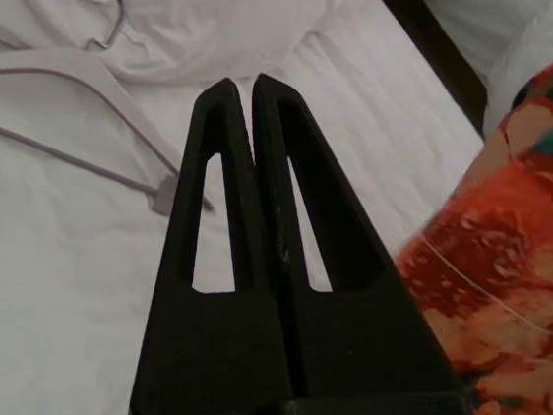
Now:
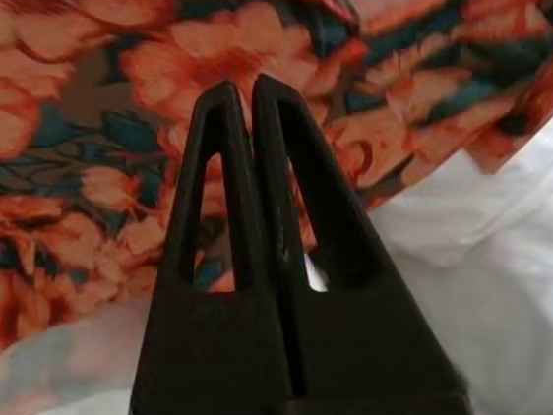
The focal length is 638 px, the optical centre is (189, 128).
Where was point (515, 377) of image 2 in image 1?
out of view
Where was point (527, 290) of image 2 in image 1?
out of view
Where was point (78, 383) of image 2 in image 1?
out of view
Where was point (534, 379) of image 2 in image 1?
out of view
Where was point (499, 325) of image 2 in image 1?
out of view
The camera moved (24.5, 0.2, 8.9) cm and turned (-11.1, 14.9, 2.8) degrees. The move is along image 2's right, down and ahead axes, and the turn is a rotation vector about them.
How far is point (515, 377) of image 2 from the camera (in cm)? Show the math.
Same point in image 1: out of view, so can't triangulate
Depth ≈ 113.1 cm
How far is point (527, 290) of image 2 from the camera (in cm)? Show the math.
Same point in image 1: out of view, so can't triangulate
Depth ≈ 109.1 cm
